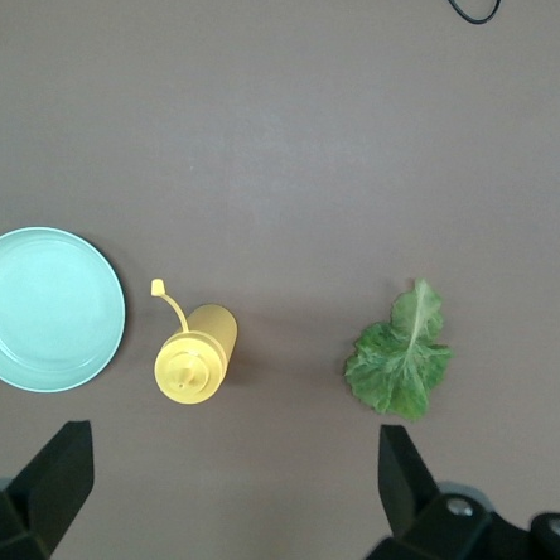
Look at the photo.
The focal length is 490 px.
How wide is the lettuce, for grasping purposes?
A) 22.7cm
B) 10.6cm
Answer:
B
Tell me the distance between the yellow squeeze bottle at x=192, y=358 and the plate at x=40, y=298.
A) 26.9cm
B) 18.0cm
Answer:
A
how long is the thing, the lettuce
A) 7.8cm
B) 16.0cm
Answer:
B
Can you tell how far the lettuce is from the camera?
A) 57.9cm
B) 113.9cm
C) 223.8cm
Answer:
A
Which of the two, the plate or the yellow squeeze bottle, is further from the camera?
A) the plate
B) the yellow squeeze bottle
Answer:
A
